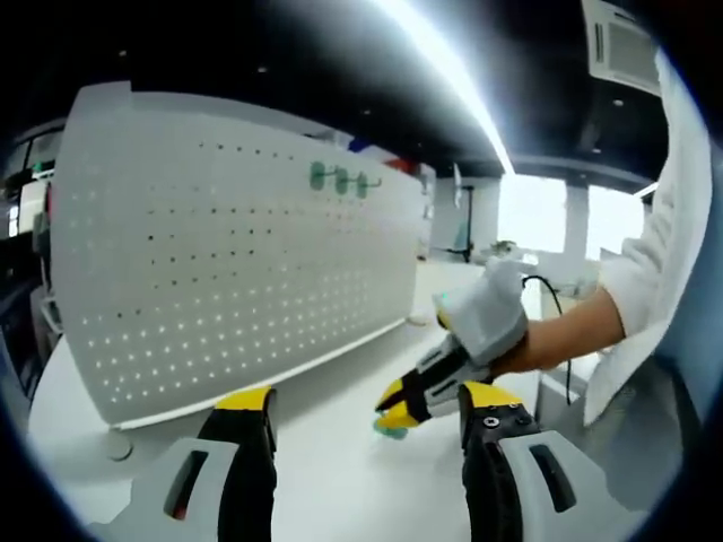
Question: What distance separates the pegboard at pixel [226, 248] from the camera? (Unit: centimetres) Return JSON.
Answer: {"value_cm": 24.9}

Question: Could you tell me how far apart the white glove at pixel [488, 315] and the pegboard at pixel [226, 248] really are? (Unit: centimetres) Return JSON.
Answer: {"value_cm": 27.8}

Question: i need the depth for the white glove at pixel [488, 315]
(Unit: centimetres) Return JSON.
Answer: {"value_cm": 16.3}

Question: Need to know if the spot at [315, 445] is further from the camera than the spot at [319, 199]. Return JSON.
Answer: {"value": false}

